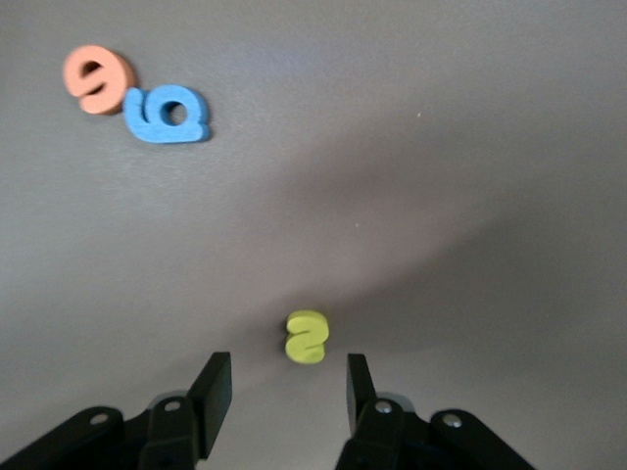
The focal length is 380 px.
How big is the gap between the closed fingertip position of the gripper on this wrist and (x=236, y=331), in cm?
4.2

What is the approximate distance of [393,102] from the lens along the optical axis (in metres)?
0.165

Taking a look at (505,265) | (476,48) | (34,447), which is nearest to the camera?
(34,447)

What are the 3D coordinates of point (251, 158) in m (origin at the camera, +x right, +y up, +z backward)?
(-0.029, 0.035, -0.171)

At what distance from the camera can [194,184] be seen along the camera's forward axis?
0.174 metres

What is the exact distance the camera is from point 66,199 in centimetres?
17.7

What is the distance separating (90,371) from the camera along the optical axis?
19.7 cm

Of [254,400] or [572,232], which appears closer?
[572,232]

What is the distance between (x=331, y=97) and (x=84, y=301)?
0.156 meters

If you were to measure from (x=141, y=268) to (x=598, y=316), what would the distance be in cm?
22.6

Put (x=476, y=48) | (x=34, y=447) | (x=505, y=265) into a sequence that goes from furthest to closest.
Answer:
(x=505, y=265) > (x=476, y=48) > (x=34, y=447)

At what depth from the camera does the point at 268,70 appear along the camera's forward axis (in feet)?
0.535

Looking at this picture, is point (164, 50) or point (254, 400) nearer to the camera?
point (164, 50)

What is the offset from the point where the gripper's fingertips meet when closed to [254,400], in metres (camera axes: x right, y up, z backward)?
(-0.022, -0.027, -0.036)

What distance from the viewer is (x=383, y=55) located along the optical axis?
161 mm

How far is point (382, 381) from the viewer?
0.643ft

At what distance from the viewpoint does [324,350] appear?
0.192 m

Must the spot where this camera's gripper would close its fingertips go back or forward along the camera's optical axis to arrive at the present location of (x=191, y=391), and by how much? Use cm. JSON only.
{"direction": "back", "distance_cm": 3.7}

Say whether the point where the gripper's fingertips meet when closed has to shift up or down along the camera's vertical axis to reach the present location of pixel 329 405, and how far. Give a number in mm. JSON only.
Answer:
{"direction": "down", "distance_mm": 30}

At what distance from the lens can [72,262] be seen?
0.603 ft

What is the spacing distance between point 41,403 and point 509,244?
256mm

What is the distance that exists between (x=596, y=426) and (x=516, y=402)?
45mm

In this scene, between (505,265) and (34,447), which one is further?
(505,265)

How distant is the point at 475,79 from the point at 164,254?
16.2 centimetres

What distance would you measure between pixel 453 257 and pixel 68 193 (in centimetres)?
18.4

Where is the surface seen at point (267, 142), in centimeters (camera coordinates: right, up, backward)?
(-2.2, 4.2, -17.0)

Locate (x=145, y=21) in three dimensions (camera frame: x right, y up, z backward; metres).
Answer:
(-0.072, 0.092, -0.159)
